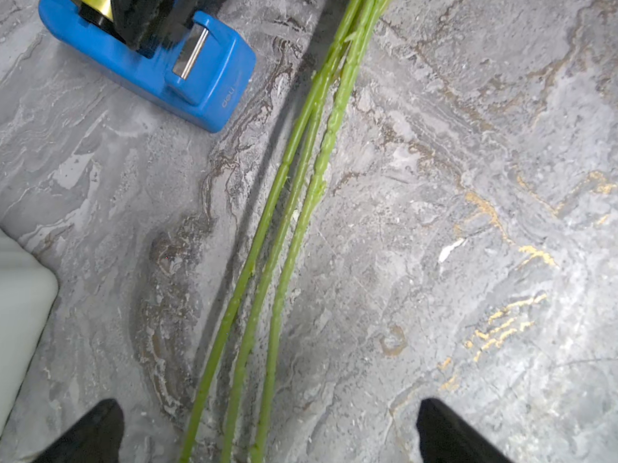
quick q: the surface at <155, 72> farther from cam than the surface at <214, 183>? No.
what depth is the surface at <102, 168> at
(in millimeters) Tell me briefly. The surface at <102, 168> sits 203 mm from the camera.
Compute the depth of the surface at <33, 244> in camera coordinates. (in millimeters) Answer in a sentence. Looking through the camera, the surface at <33, 244> is about 213 mm away.
Would you say the surface at <43, 58> is behind the surface at <433, 274>, depth-wise, from the camera's view? Yes.
How far away from the viewer does the surface at <407, 247> sit in millimeters? Answer in a sentence. As far as I can tell, the surface at <407, 247> is 171 mm from the camera.
What's the as-the-crow-flies distance from the surface at <407, 247> to the surface at <102, 168> in millimeters? Answer in a sentence. Between the surface at <407, 247> and the surface at <102, 168>, the distance is 197 mm.
Please give distance of the surface at <433, 274> from the surface at <43, 58>. (in millimeters) Answer in a sentence. The Euclidean distance from the surface at <433, 274> to the surface at <43, 58> measures 292 mm.
